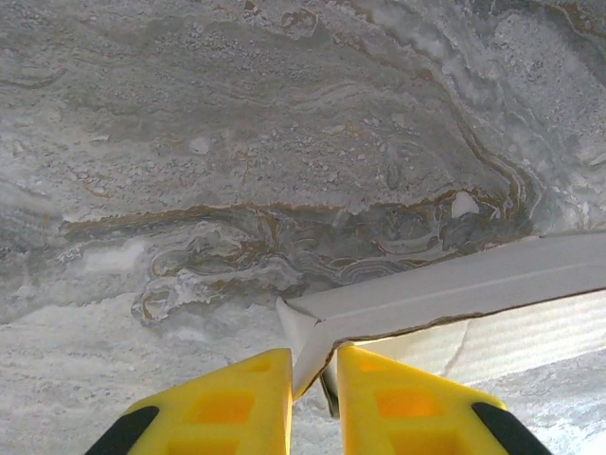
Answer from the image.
From this vantage point, how far off is pixel 187,327? Report lengths in cm. Format: JSON
=> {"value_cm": 23.0}
What is the Euclidean distance between pixel 566,62 and pixel 328,83? Report lengths in cm. Format: JSON
=> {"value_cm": 17.6}
What's the range from the camera to pixel 311,243? Report lengths in cm. Format: JSON
=> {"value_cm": 23.9}
Distance between pixel 248,257 and pixel 349,140 please
Report lengths in cm. Format: JSON
=> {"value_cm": 9.7}
How far do you reckon pixel 404,198 is from pixel 311,243? Report lengths in cm. Format: JSON
=> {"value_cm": 7.0}
I need to know: is pixel 404,198 over 40 cm from the camera? Format: JSON
=> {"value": false}
Find the depth of pixel 349,140. Report lengths in cm. Format: JSON
=> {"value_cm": 23.6}
